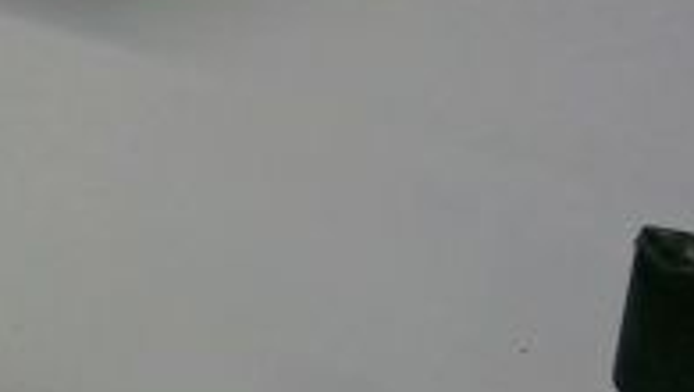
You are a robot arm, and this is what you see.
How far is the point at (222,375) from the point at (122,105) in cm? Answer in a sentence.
The distance separating the point at (222,375) and the point at (122,105) is roughly 11.7 cm.

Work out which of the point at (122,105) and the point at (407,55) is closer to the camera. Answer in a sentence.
For the point at (122,105) versus the point at (407,55), closer to the camera is the point at (122,105).

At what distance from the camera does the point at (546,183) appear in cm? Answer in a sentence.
The camera is separated from the point at (546,183) by 26.3 cm.

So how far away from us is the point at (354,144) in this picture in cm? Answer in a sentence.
The camera's distance to the point at (354,144) comes out to 26.5 cm.

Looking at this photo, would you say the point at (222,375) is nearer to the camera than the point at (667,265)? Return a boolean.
false

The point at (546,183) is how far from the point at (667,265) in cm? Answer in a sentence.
The point at (546,183) lies at a distance from the point at (667,265) of about 17.6 cm.

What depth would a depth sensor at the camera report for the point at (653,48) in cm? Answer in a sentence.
The camera sees the point at (653,48) at a depth of 33.5 cm.

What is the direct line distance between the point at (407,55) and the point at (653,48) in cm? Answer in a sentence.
Measured in 3D, the distance from the point at (407,55) to the point at (653,48) is 10.1 cm.

